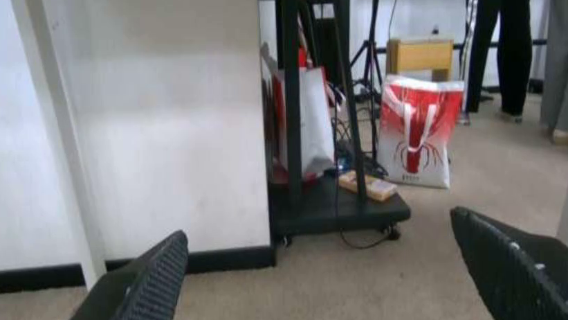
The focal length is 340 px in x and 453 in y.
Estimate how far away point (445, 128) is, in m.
1.27
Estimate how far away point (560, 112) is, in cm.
178.8
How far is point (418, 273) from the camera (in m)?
0.90
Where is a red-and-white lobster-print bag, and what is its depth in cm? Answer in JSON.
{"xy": [419, 109], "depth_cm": 128.9}
